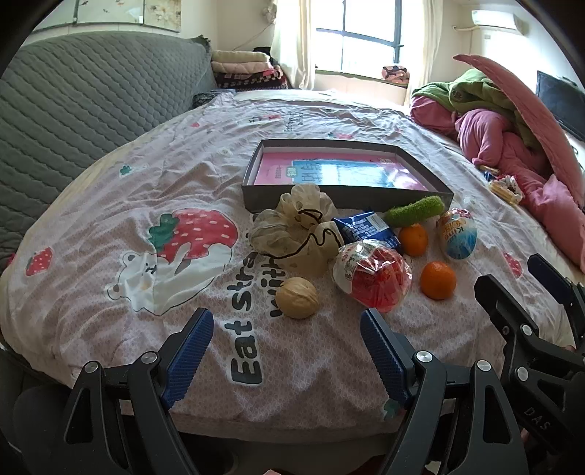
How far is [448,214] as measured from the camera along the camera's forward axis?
0.219 metres

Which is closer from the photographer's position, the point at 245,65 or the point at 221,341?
the point at 221,341

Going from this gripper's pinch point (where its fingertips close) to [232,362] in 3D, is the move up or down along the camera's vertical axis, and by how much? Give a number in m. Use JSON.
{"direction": "down", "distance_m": 0.049}

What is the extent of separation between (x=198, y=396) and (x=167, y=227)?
0.200 meters

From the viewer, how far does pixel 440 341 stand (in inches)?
6.04

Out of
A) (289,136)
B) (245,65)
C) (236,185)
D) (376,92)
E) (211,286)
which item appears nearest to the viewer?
(211,286)

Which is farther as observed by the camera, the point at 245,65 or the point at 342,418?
the point at 245,65

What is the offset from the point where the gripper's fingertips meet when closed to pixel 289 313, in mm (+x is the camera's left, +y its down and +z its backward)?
(-1, 14, -40)

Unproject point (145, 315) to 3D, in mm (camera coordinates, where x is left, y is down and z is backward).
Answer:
(134, 61, -174)

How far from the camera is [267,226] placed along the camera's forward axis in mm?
218

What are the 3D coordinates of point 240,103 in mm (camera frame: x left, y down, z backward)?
(228, -693, -880)

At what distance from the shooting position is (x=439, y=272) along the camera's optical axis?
7.08 inches

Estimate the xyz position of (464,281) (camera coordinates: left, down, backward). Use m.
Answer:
(-0.200, 0.035, -0.199)

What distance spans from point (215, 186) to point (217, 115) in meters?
0.542

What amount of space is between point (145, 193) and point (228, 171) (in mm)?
153

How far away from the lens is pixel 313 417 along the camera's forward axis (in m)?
0.130

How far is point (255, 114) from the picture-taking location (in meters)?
0.686

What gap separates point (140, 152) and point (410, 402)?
675 mm

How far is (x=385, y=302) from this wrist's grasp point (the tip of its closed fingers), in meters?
0.068

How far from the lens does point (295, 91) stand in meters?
1.388

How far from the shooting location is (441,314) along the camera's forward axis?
0.166 meters

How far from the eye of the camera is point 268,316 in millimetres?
178

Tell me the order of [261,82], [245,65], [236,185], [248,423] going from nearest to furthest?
1. [248,423]
2. [236,185]
3. [245,65]
4. [261,82]

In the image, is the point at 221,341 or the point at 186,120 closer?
the point at 221,341

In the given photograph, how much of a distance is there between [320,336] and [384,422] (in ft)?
0.305

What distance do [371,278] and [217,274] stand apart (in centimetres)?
13.2

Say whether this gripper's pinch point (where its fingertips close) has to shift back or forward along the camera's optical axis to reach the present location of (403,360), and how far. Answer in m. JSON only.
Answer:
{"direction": "back", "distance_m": 0.062}
